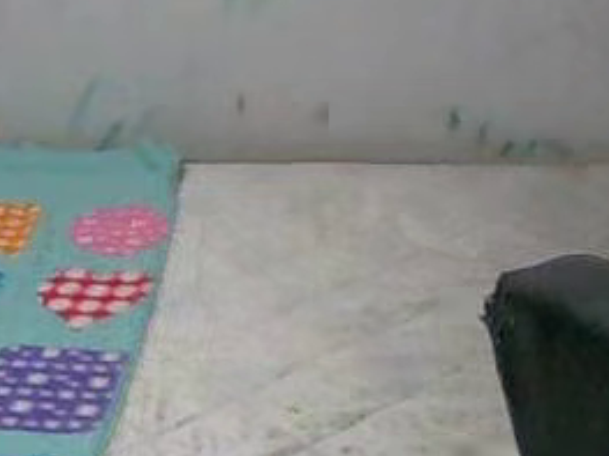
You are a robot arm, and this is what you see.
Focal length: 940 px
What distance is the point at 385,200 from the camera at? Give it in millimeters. About 1230 millimeters.
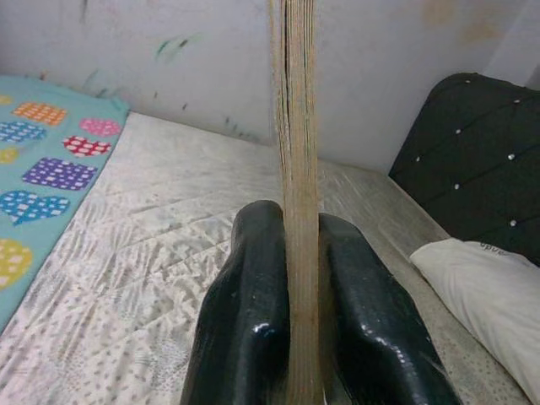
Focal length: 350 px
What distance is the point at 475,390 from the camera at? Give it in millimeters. About 667 millimeters.
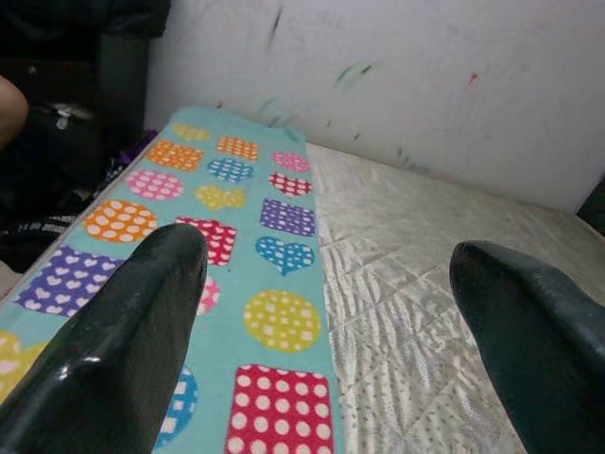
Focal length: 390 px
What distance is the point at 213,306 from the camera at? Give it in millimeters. About 607 millimeters.
